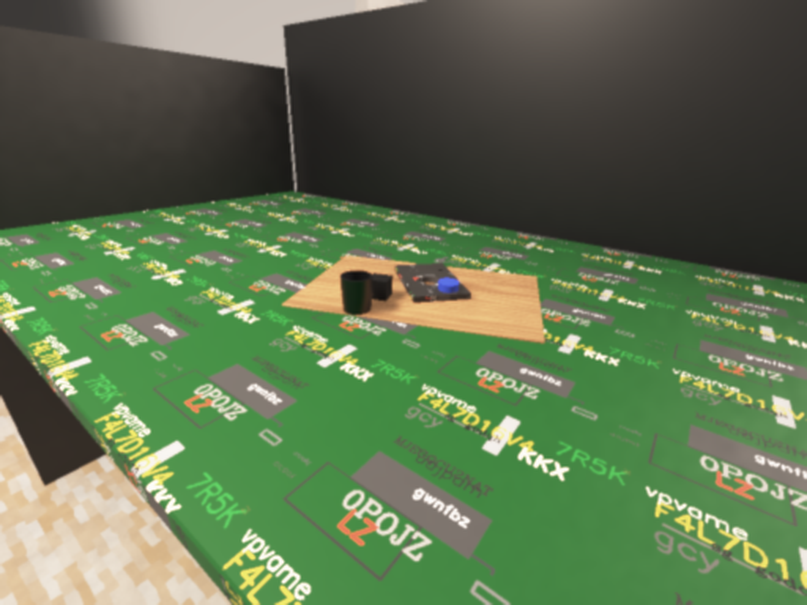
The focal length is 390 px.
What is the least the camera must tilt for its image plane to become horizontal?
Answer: 66 deg.
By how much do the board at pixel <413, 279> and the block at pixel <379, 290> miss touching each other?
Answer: 25 mm.
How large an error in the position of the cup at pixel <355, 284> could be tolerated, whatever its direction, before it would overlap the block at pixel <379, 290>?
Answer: 17 mm.
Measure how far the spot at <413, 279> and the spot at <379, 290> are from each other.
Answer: 86 mm.
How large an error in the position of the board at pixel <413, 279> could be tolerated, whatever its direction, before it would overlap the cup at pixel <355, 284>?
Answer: 66 mm.
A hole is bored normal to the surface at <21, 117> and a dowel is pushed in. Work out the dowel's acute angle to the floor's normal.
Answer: 90 deg.
